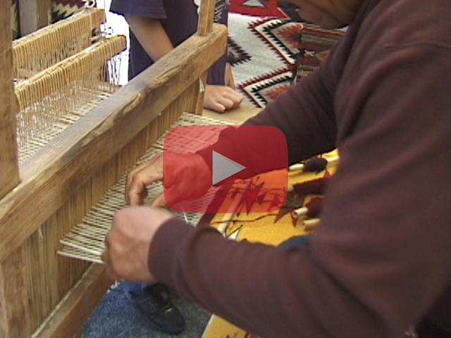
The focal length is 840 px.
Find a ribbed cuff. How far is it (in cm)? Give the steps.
Pixel: (167, 249)
Edges: (156, 279), (177, 219)
Span in pixels = √((177 - 156)² + (279 - 219)²) = 64 px
Actual span ≈ 9.9 cm
Distance from the camera = focal length × actual span / span in pixels = 840 × 9.9 / 64 = 129.9 cm
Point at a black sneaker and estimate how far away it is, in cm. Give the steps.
Pixel: (156, 307)
Edges: (129, 284), (182, 331)
Span in pixels = √((182 - 129)² + (331 - 284)²) = 71 px
Actual span ≈ 18.3 cm
Distance from the camera = focal length × actual span / span in pixels = 840 × 18.3 / 71 = 216.5 cm
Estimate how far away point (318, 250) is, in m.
1.185
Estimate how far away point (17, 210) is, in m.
1.363
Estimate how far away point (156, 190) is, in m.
1.648
